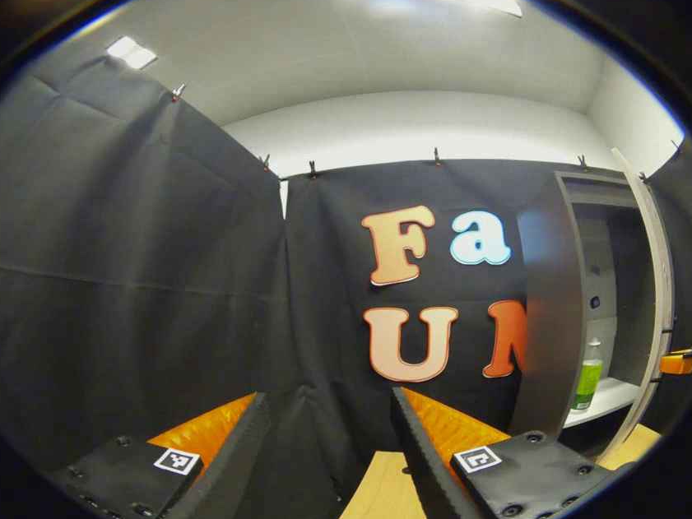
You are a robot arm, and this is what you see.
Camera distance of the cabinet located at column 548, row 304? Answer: 51.7 centimetres.
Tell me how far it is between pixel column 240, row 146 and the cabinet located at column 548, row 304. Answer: roughly 113.2 centimetres
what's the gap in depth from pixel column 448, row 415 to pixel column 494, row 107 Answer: Depth difference is 136.8 centimetres.
